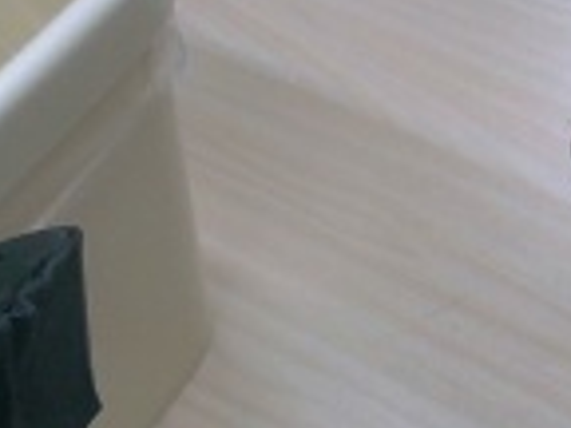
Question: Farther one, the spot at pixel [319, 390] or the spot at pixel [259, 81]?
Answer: The spot at pixel [259, 81], it's more distant.

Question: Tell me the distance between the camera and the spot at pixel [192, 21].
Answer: Looks like 16 inches.

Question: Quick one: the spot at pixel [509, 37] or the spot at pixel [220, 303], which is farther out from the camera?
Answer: the spot at pixel [509, 37]

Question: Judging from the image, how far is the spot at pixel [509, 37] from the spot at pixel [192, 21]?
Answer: ~6 inches

